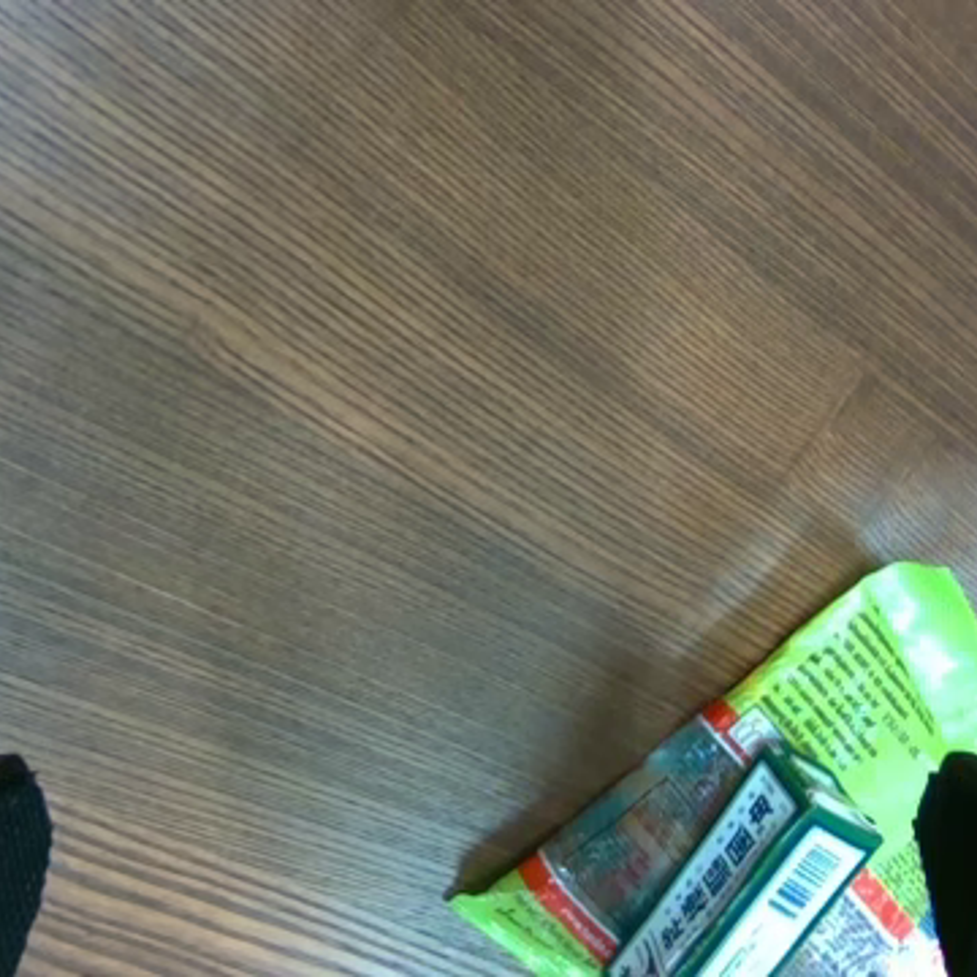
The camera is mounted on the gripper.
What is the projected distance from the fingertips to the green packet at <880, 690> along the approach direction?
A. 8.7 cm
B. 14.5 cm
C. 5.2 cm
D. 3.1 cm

B.

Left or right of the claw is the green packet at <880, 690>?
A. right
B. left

A.

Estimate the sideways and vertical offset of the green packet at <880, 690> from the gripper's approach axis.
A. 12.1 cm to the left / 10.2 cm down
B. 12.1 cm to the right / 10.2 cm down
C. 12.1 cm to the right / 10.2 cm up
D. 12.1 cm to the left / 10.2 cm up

B.

